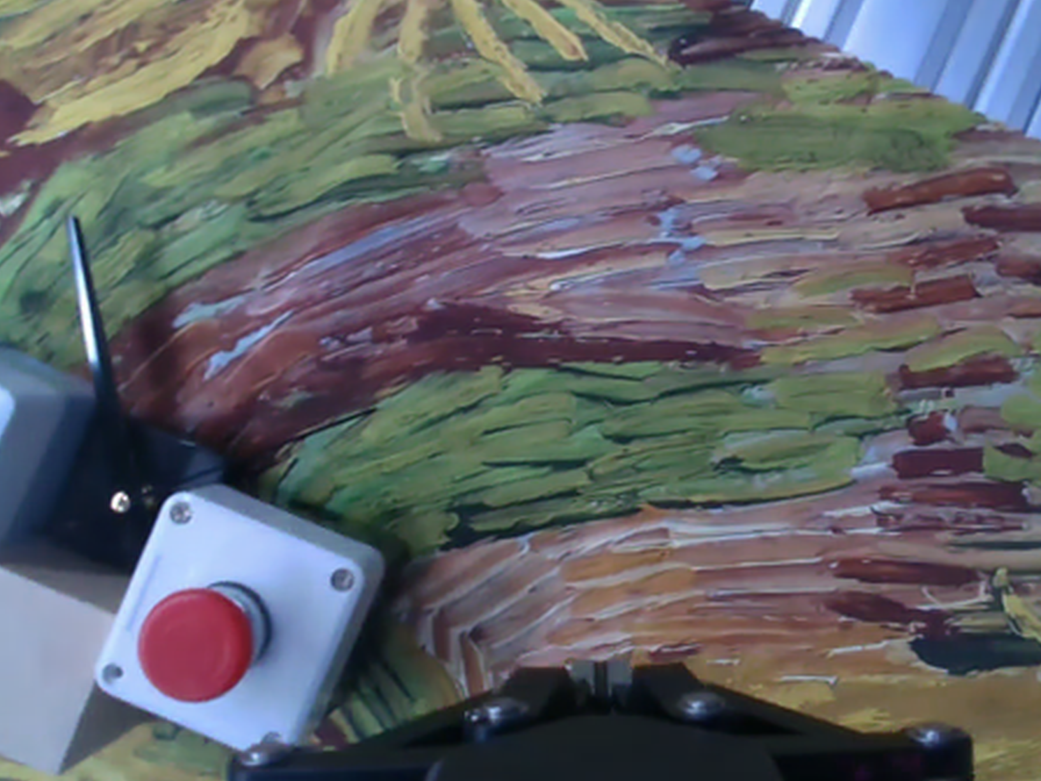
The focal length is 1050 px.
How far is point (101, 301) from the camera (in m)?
0.419
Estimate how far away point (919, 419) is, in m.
0.415
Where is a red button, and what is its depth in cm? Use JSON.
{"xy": [198, 640], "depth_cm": 31.9}
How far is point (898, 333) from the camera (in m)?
0.415
